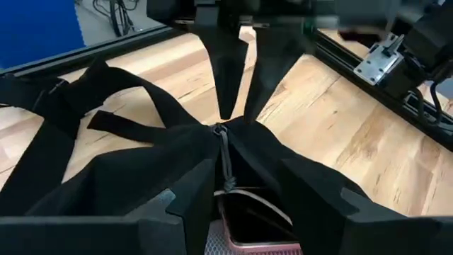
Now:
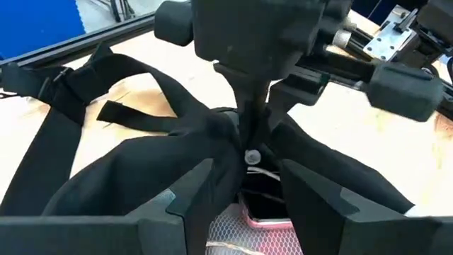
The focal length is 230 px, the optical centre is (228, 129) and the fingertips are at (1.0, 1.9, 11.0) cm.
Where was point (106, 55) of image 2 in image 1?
[102, 68]
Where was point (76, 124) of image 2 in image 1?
[69, 136]
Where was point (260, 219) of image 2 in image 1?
[242, 243]
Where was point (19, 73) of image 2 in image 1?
[14, 85]
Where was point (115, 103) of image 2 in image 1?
[106, 112]
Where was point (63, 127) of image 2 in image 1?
[55, 140]
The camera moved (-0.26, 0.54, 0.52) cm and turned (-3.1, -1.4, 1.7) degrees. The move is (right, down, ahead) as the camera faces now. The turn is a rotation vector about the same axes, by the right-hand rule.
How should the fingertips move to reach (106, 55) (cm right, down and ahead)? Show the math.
Same point in image 1: (102, 68)
Lens distortion: small
Corrected for the turn = (102, 68) rotated by (3.1, 1.4, -1.7) degrees = (105, 59)
Shift in y = 59 - 55 = 4 px, too small to triangulate
Depth ≈ 28.2 cm
Right of the camera ≈ -15.1 cm
Down from the camera ≈ -9.2 cm
Offset = (right, down, depth) - fingertips = (-15.1, -9.2, 28.2) - (1.0, 1.9, 11.0) = (-16.1, -11.1, 17.2) cm
Is that point where the fingertips would close? no
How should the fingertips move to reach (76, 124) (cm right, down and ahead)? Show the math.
Same point in image 1: (69, 136)
Lens distortion: small
Corrected for the turn = (69, 136) rotated by (3.1, 1.4, -1.7) degrees = (77, 128)
Shift in y = 128 - 124 = 4 px, too small to triangulate
Depth ≈ 26.2 cm
Right of the camera ≈ -17.6 cm
Down from the camera ≈ -0.6 cm
Offset = (right, down, depth) - fingertips = (-17.6, -0.6, 26.2) - (1.0, 1.9, 11.0) = (-18.6, -2.5, 15.2) cm
Is that point where the fingertips would close? no
